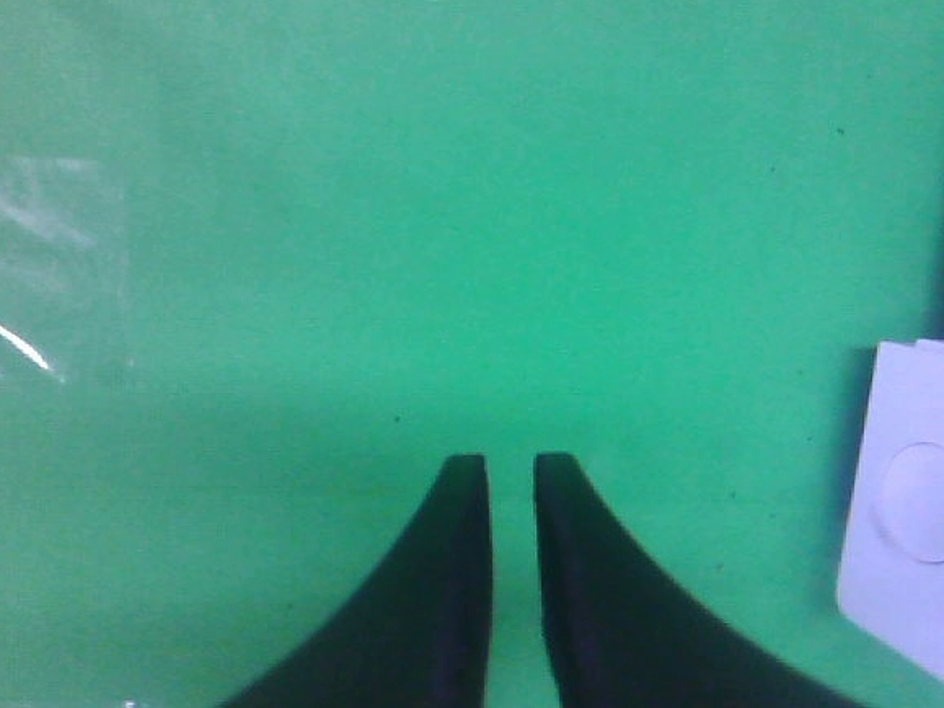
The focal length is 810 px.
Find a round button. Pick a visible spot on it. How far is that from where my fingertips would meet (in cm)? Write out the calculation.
Where the fingertips would meet: at (503, 513), depth ≈ 12.0 cm
Round button: at (928, 513), depth ≈ 23.2 cm
Forward = object depth - fingertip depth = 23.2 - 12.0 = 11.2 cm
Right of the fingertips ≈ 11.9 cm
Down from the fingertips ≈ 2.8 cm
Total distance = √(forward² + right² + down²) = √(11.2² + 11.9² + 2.8²) = 16.6 cm
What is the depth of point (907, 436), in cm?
24.2
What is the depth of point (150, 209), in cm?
21.2
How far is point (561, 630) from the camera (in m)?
0.104
